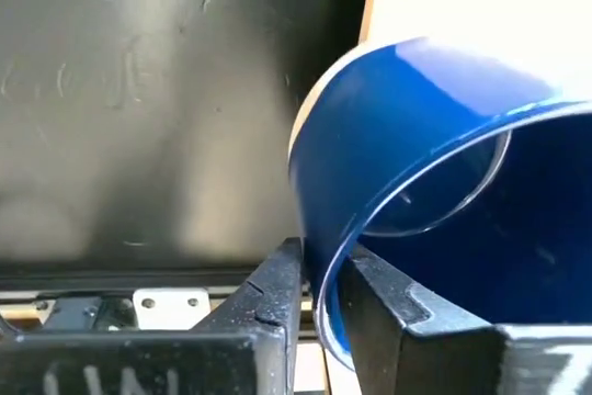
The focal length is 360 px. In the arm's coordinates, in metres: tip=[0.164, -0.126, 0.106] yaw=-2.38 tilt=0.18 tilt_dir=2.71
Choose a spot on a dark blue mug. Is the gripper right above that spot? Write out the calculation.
Dark blue mug: at (425, 143)
Where the gripper would land: (327, 258)
Offset right in the picture: about 0.017 m
Offset up in the picture: about 0.043 m
Picture right, in the arm's axes = (cos(yaw), sin(yaw)) = (cos(-2.38), sin(-2.38)) = (-0.724, -0.690)
Picture up, in the arm's axes = (-sin(yaw), cos(yaw)) = (0.690, -0.724)
Move = offset right * picture right + offset up * picture up = 0.017 * (-0.724, -0.690) + 0.043 * (0.690, -0.724) = (0.017, -0.043) m
New position = tip + move = (0.164, -0.126) + (0.017, -0.043) = (0.181, -0.169) m
Length of the move = sqrt(0.017^2 + (-0.043)^2) = 0.046 m
Lined up (within 0.02 m)? 0.046 >= 0.02, so no
